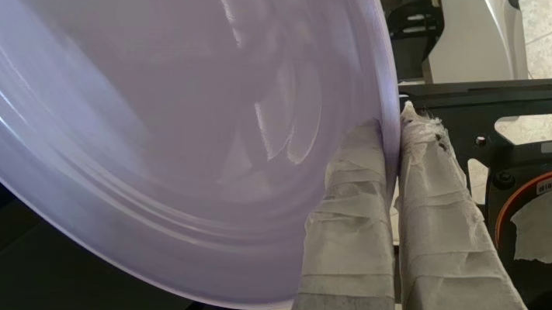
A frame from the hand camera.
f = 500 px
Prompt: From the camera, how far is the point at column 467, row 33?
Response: The depth is 32 in.

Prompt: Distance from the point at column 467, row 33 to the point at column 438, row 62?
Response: The distance is about 3 in.

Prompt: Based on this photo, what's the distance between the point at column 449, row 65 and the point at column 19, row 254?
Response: That's roughly 31 in.

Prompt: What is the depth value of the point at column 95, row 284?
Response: Somewhere near 12 in.

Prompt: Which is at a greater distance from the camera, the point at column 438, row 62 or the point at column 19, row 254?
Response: The point at column 438, row 62 lies farther out.

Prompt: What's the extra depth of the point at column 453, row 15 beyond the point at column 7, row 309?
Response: Roughly 22 in.

